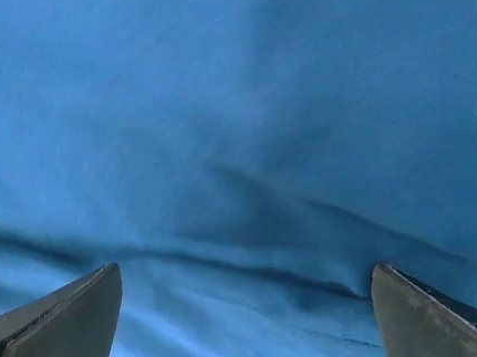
Query: what depth is the blue cloth near 245,126 at
(Unit: millimetres) Leave out the unit.
Result: 125
